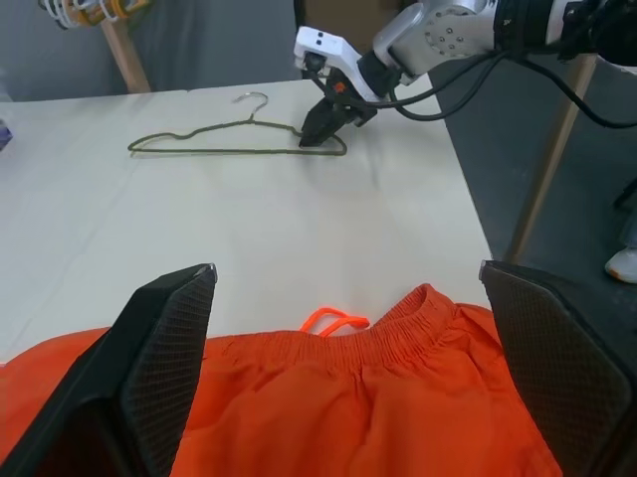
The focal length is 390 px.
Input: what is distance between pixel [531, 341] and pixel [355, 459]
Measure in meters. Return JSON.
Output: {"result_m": 0.159}
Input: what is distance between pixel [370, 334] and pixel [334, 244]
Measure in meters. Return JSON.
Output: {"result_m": 0.108}
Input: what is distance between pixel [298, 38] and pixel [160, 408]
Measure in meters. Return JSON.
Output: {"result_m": 0.378}
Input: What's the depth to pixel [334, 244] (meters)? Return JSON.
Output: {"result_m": 0.354}
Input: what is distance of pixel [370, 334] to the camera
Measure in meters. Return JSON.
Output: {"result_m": 0.266}
